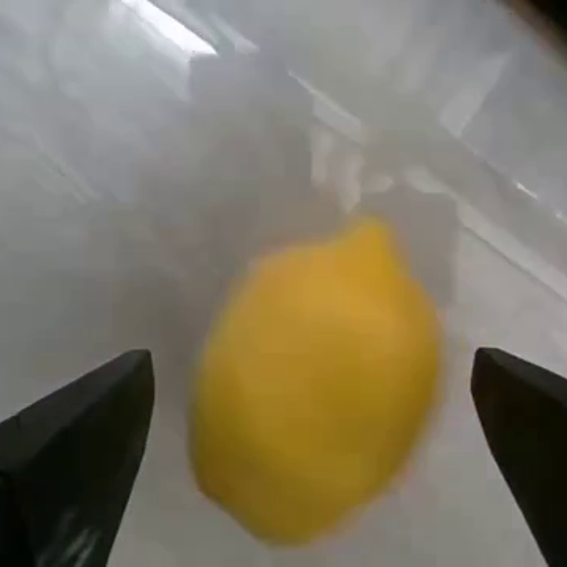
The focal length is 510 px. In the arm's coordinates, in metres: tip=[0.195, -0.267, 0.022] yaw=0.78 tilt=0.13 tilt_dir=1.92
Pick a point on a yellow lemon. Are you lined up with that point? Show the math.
Yellow lemon: at (317, 378)
Where the gripper would land: (311, 368)
Offset right in the image: about 0.002 m
Offset up in the image: about -0.002 m
Image right, in the arm's axes = (cos(yaw), sin(yaw)) = (cos(0.78), sin(0.78)) = (0.711, 0.703)
Image up, in the arm's axes = (-sin(yaw), cos(yaw)) = (-0.703, 0.711)
Move = offset right * image right + offset up * image up = 0.002 * (0.711, 0.703) + (-0.002) * (-0.703, 0.711) = (0.003, 0.000) m
Goal = tip + move = (0.195, -0.267) + (0.003, 0.000) = (0.198, -0.267) m
Length of the move = sqrt(0.003^2 + 0.000^2) = 0.003 m
Lined up (within 0.02 m)? 0.003 < 0.02, so yes
